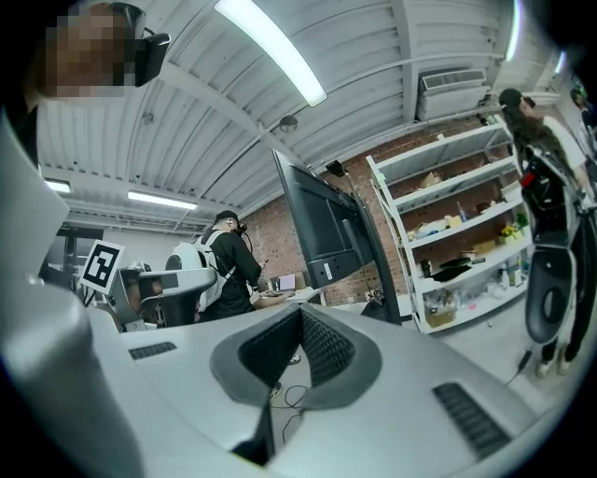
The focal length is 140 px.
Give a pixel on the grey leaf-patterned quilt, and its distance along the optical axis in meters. not in this picture
